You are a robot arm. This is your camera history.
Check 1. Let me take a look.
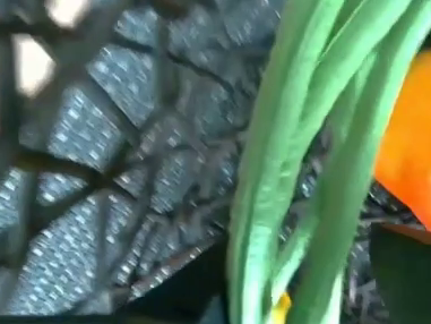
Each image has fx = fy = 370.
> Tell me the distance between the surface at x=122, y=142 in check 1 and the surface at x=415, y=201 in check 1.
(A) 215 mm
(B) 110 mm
(B) 110 mm
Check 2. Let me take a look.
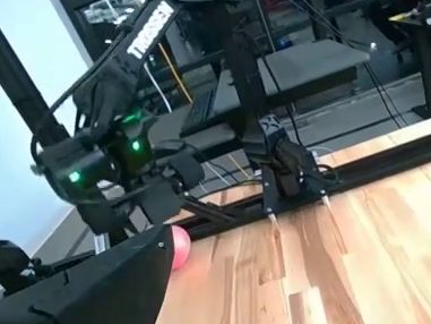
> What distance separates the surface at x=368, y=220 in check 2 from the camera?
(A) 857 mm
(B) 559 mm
(B) 559 mm
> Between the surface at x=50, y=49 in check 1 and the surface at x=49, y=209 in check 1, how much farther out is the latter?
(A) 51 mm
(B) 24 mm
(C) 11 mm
(B) 24 mm
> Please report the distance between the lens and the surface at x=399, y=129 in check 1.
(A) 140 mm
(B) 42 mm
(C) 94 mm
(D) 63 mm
(C) 94 mm
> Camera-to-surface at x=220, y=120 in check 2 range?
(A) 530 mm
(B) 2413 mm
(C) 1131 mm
(C) 1131 mm
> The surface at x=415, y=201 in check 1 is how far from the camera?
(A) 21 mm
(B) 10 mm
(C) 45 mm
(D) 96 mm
(D) 96 mm
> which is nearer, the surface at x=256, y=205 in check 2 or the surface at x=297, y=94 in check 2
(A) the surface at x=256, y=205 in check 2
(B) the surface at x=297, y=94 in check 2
(A) the surface at x=256, y=205 in check 2
